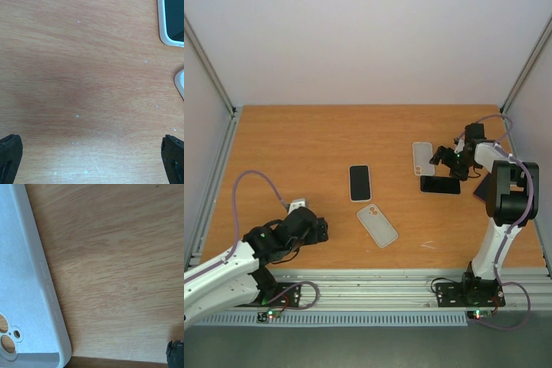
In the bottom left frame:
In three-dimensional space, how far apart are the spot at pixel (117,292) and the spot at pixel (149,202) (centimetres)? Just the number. 4.6
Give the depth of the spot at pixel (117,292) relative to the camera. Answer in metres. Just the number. 0.108
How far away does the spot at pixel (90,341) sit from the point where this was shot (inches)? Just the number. 4.7
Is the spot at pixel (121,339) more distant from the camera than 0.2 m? no
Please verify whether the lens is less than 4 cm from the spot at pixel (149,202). no
